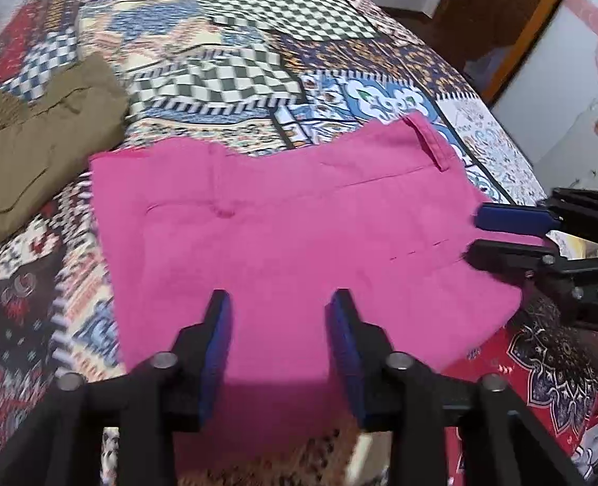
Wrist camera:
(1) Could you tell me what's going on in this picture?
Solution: Black gripper jaws with blue tips are held over a pink garment spread on a colourful patterned cloth, while another gripper reaches in from the right.
(2) What's the z-distance of the spot at pixel (228, 460) from the camera? Round it.
Solution: 0.10 m
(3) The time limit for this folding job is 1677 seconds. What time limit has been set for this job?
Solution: The time limit for this job is 1677 seconds.
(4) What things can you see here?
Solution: I can see a pink garment, a brownish-olive piece of fabric, a multicoloured patterned cloth, and black and blue gripper parts.
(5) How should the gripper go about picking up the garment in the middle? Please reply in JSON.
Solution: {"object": "pink garment", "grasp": "pinch a fold or edge of the fabric", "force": "gentle but firm", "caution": "avoid catching the patterned cloth underneath"}
(6) Would you say the patterned bedsheet seen at (228, 37) or the pink pants seen at (281, 237) is farther from the camera?
Solution: the patterned bedsheet
